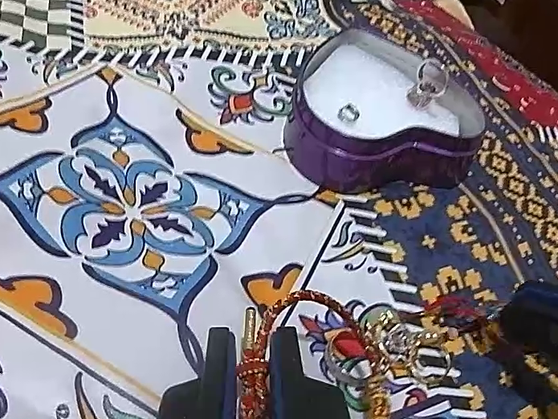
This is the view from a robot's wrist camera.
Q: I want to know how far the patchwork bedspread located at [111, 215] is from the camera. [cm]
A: About 18.3 cm.
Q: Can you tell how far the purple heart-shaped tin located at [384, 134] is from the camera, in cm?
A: About 21.1 cm.
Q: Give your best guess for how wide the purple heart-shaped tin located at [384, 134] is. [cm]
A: About 9.6 cm.
